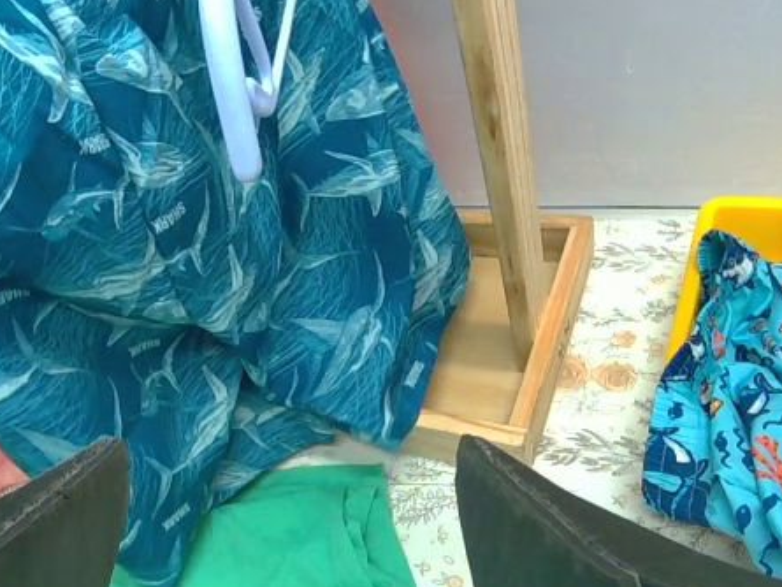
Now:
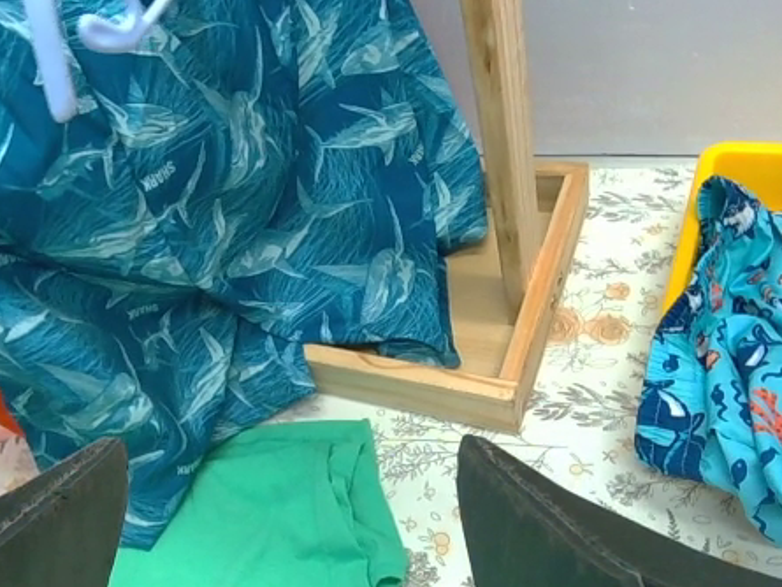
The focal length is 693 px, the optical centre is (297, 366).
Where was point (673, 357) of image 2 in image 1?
[678, 405]
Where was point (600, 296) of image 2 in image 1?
[606, 343]
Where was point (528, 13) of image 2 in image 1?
[531, 75]
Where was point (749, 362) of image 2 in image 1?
[751, 410]
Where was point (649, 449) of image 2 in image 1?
[656, 494]
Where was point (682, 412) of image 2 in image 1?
[687, 458]
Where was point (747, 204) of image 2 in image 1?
[746, 257]
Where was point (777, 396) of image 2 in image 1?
[779, 443]
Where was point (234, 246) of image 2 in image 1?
[252, 299]
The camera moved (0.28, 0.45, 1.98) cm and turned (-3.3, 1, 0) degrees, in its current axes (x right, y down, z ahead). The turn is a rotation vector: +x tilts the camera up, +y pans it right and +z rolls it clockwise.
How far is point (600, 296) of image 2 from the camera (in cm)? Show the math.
Same point in image 1: (606, 343)
Lens distortion: small
Without the rotation = (606, 343) rotated by (3.3, -1, 0) degrees = (593, 303)
Shift in x = 593 - 600 = -7 px, too small to triangulate
Depth by eye ≈ 56.2 cm
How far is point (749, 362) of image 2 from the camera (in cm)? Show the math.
Same point in image 1: (751, 410)
Lens distortion: small
Without the rotation = (751, 410) rotated by (3.3, -1, 0) degrees = (733, 370)
Shift in x = 733 - 749 = -16 px
Pixels from centre = 733 - 297 = 436 px
Depth = (focal length · move right - pixels from centre · move ahead) / shift = (693 · 0.28 - 436 · 1.98) / (-16) = (194.04 - 863.28) / (-16) = -669.24 / (-16) = 41.8 cm
